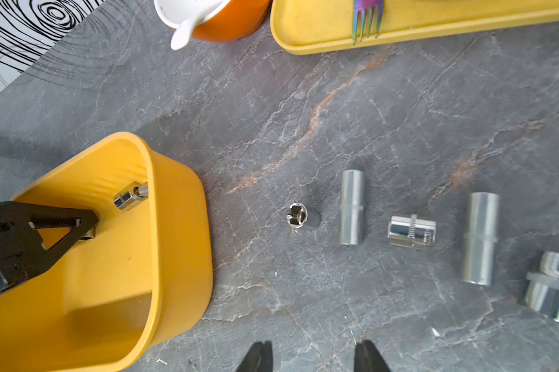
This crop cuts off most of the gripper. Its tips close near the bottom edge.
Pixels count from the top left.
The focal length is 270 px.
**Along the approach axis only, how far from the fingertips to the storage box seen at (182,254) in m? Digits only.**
0.096

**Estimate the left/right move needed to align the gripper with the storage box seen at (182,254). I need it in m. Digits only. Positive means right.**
-0.097

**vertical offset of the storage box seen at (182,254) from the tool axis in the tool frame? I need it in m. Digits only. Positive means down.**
0.031

